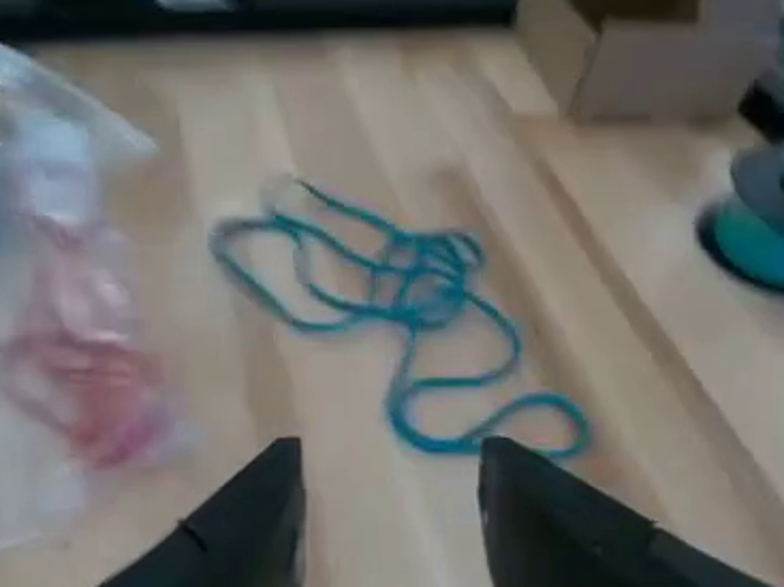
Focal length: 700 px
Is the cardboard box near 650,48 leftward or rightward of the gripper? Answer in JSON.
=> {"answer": "right"}
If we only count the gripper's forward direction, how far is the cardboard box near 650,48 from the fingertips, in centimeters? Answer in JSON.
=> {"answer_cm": 29.5}
